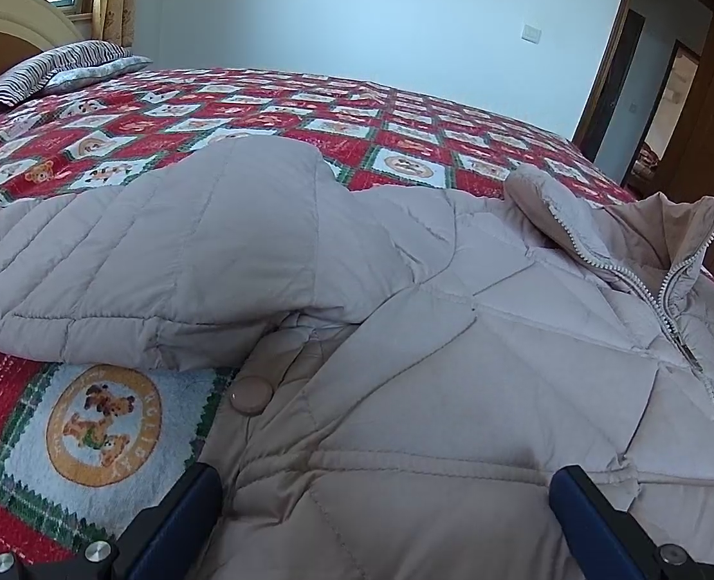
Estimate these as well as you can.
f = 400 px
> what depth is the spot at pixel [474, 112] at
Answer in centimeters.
101.3 cm
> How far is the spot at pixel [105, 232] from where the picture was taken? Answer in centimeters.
16.4 cm
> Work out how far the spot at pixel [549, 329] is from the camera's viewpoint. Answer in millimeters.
167 mm
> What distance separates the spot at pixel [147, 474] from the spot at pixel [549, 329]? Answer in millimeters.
173 mm
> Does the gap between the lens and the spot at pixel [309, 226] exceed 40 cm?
No
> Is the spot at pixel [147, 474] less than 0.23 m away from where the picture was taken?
Yes
